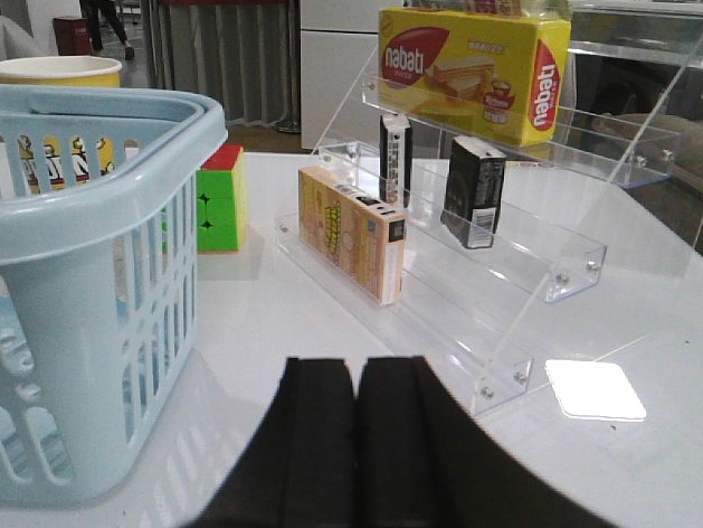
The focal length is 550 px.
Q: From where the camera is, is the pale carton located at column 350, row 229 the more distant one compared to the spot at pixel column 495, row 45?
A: Yes.
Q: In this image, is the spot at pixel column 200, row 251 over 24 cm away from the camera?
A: Yes.
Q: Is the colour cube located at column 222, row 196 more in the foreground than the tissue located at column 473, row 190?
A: No.
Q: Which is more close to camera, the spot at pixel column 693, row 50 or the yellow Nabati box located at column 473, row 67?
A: The spot at pixel column 693, row 50, by the look of it.
